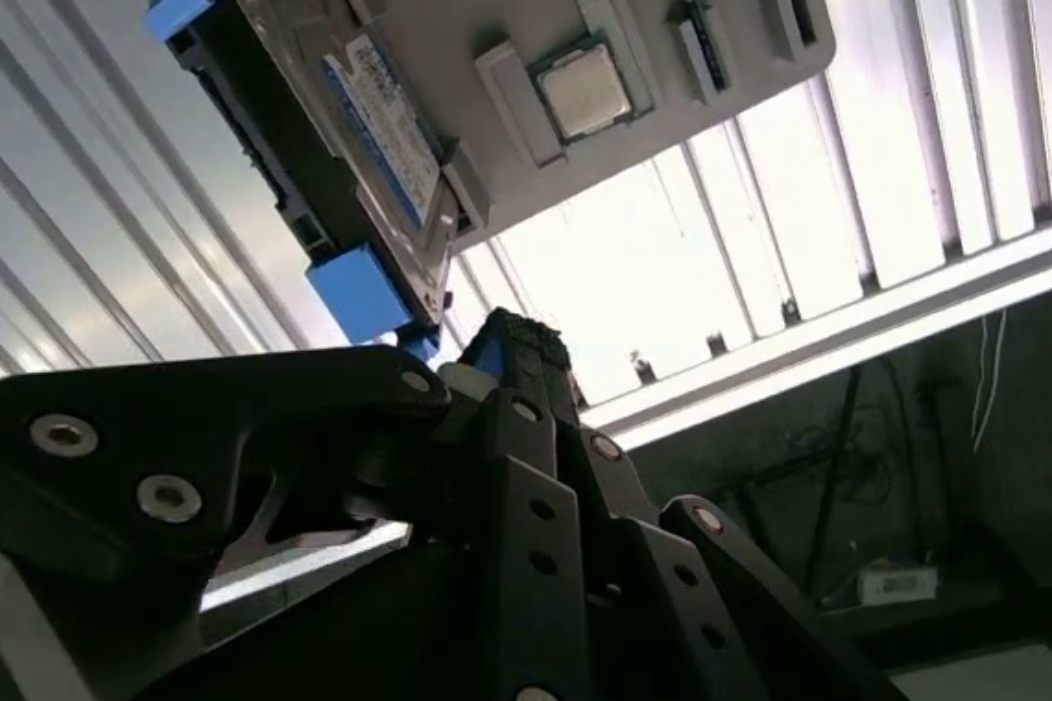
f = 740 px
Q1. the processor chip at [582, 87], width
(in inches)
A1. around 1.2 inches

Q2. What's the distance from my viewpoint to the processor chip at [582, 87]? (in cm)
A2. around 31.0 centimetres

